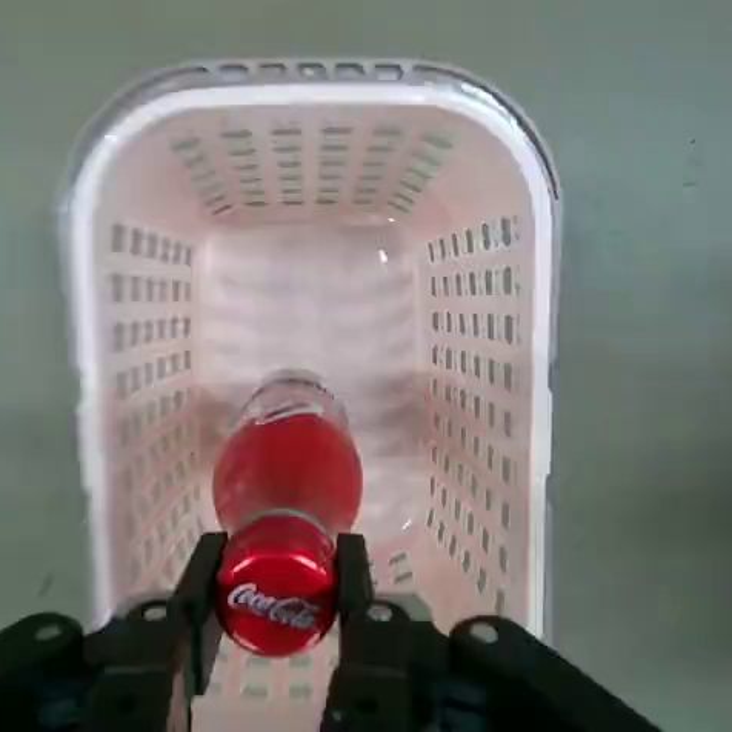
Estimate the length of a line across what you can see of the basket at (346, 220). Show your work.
Real span ≈ 19.7 cm
Edge pixels: (73, 336), (551, 349)
Span in pixels = √((551 − 73)² + (349 − 336)²) = 478 px
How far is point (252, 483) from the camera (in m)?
0.177
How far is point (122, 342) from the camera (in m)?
0.274
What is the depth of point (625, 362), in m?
0.423
